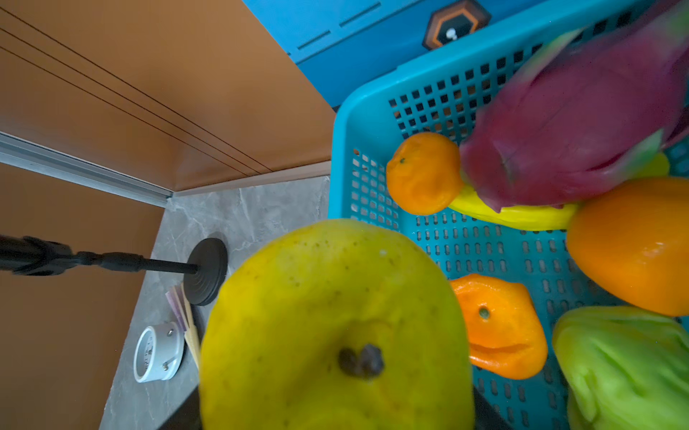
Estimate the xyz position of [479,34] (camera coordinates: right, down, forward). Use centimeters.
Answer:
(10.5, -12.0, 17.7)

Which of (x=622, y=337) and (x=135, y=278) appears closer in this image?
(x=622, y=337)

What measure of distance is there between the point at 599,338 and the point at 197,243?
1.864ft

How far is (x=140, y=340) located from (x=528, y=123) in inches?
23.96

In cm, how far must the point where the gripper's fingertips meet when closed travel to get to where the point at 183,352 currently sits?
46.8

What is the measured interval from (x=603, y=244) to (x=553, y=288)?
0.067 metres

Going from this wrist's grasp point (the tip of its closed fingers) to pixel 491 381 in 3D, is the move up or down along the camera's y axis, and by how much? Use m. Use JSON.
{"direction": "down", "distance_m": 0.082}

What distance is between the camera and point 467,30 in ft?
0.605

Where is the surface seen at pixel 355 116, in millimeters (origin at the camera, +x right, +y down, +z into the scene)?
(18, -82, 230)

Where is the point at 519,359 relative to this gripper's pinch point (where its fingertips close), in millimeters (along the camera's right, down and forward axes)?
(122, 43, 64)

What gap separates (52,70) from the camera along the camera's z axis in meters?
0.277

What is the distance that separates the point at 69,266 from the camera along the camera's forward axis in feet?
1.001

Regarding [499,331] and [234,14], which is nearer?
[499,331]

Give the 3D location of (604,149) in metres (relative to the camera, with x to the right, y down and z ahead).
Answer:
(0.130, -0.027, 0.117)

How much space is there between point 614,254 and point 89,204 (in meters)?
0.843

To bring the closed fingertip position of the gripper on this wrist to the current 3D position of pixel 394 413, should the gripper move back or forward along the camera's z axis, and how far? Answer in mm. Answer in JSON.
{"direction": "back", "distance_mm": 44}

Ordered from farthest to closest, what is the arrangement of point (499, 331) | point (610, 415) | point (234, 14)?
point (234, 14) > point (499, 331) > point (610, 415)

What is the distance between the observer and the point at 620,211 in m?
0.138

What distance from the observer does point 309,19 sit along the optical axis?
0.191 m

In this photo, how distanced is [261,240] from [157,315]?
319mm

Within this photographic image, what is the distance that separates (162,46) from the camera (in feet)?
0.760

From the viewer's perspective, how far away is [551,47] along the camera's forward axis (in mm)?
141

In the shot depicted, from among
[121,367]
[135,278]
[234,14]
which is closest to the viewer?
[234,14]

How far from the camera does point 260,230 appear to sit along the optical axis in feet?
1.334

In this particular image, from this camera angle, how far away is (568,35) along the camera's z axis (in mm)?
140

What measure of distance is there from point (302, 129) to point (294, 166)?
116mm

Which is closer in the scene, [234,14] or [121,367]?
[234,14]
